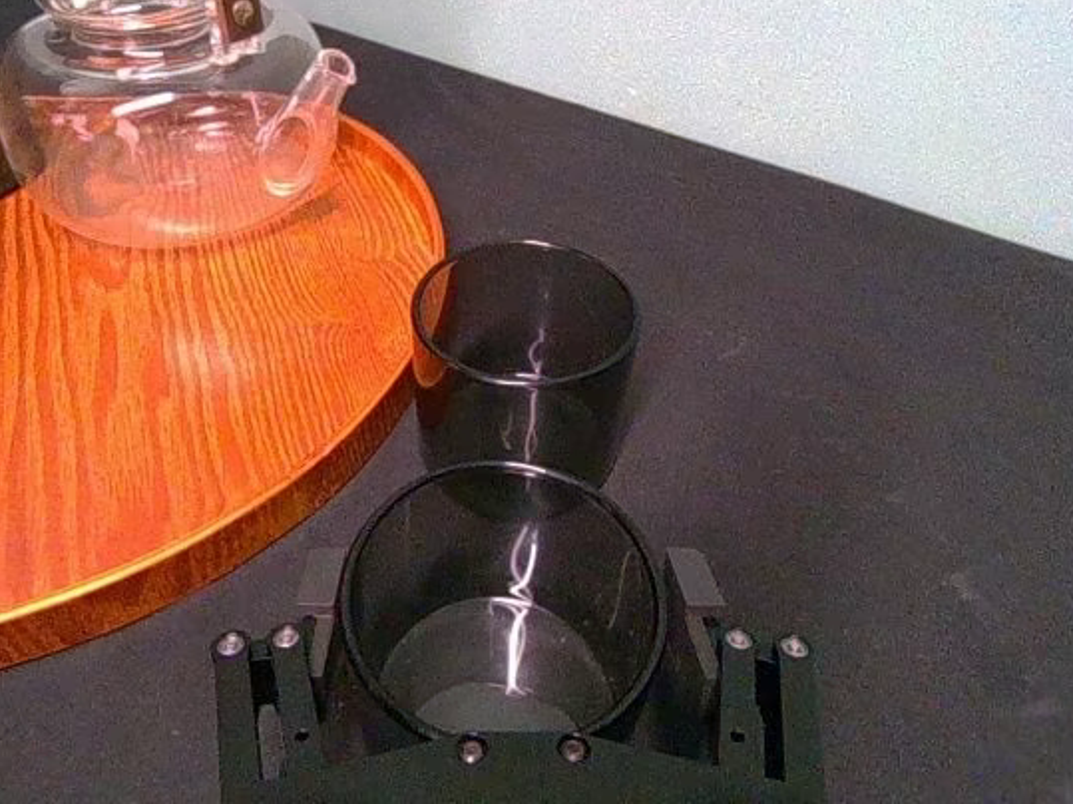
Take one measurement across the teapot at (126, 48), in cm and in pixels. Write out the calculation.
Physical span ≈ 12.8 cm
Edges: (6, 48), (321, 48)
Span in the image = 321 − 6 = 315 px
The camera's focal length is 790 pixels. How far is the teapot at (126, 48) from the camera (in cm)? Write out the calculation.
Distance from the camera = focal length × physical span ÷ span in the image = 790 × 12.8 ÷ 315 = 32.1 cm
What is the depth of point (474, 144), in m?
0.42
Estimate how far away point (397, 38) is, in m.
0.53
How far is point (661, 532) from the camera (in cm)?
23.4
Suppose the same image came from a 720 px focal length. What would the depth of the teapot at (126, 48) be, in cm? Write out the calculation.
Distance from the camera = focal length × physical span ÷ span in the image = 720 × 12.8 ÷ 315 = 29.3 cm
